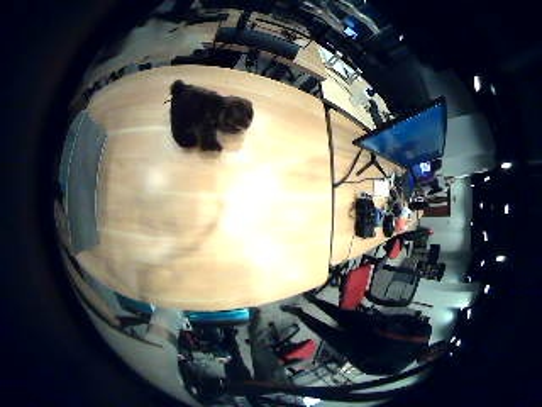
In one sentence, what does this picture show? A fisheye view looks down on a light wooden table with a dark brown furry plush toy on it, in a cluttered room with a monitor and chairs.
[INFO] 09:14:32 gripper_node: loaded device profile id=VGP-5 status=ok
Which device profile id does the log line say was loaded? The loaded device profile id is VGP-5.
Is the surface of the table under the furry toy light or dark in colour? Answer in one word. Light
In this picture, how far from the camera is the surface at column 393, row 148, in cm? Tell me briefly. The estimated depth of the surface at column 393, row 148 from the camera is 48.9 cm.
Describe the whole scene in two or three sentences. A dark brown furry plush toy sits on a light wooden table, seen through a round fisheye lens with black edges. To the right is another desk surface with a lit monitor and assorted dark items. Chairs, some with red parts, stand around the tables, and bright lights dot the dark right side.
